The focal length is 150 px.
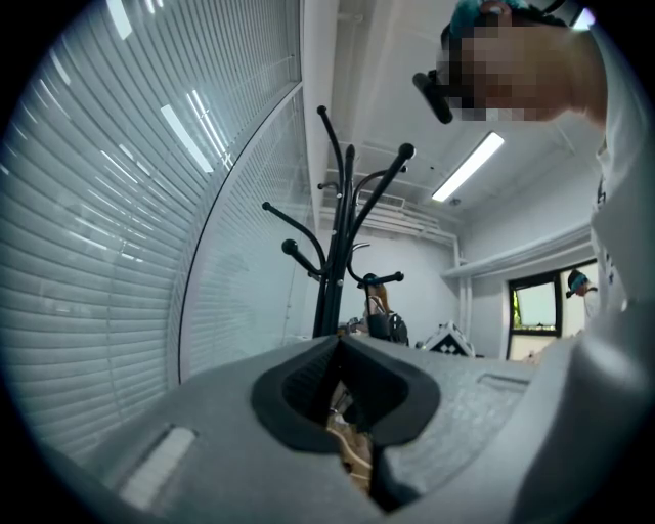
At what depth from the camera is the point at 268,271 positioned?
851 mm

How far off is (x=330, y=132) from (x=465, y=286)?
3.997 m

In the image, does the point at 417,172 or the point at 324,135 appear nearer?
the point at 324,135

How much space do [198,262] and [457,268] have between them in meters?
3.855

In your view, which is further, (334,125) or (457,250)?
(457,250)

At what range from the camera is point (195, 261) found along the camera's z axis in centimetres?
32.8

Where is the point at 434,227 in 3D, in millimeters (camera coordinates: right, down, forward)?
(2240, -734, 2908)

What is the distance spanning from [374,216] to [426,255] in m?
1.632

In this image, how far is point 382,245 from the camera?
10.656 ft

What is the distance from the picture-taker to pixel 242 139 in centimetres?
41.4

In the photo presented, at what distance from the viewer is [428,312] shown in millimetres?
2874

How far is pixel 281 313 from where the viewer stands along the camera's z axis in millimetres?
1164

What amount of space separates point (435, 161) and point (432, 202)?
1.044m

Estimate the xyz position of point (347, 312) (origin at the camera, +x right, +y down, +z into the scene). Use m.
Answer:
(0.326, 0.938, 2.762)

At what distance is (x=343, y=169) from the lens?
355mm

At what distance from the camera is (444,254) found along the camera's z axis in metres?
3.273

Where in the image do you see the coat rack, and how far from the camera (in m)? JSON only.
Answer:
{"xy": [333, 256], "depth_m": 0.310}

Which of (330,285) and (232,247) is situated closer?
(330,285)
